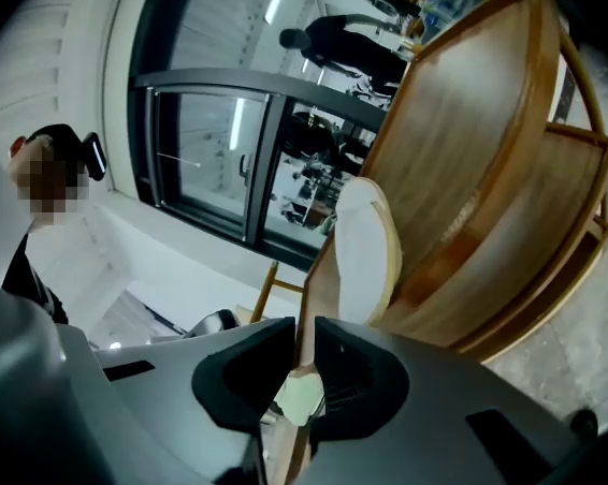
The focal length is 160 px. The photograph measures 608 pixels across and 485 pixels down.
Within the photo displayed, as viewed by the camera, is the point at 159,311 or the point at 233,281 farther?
the point at 159,311

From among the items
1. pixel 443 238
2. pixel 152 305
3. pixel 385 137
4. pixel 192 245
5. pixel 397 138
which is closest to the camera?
pixel 443 238

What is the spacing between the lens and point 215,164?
87.4 centimetres

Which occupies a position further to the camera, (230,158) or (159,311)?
(159,311)

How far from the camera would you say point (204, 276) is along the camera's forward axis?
0.916m

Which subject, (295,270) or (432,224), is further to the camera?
(295,270)

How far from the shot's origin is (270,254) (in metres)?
1.060

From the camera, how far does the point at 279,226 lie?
50.22 inches

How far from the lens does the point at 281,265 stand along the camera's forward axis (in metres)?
1.035

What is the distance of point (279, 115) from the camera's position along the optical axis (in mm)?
573

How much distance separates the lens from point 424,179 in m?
0.148

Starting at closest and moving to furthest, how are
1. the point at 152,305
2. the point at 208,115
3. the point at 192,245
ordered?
the point at 208,115, the point at 192,245, the point at 152,305

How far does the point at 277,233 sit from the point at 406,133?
42.50 inches

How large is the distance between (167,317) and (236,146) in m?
3.007

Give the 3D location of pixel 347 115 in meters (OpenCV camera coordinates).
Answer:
(0.166, -0.477, 0.512)

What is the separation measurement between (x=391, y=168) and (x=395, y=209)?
3.30 inches

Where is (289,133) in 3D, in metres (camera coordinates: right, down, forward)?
(-0.068, -0.537, 0.712)

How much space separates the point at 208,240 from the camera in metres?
0.971

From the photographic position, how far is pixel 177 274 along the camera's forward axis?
101.0 centimetres

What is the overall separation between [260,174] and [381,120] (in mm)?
579

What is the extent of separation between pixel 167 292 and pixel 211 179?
129.1 centimetres

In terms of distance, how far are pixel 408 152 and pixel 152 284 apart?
88.77 inches

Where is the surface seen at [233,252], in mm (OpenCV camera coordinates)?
(-443, 65, 977)
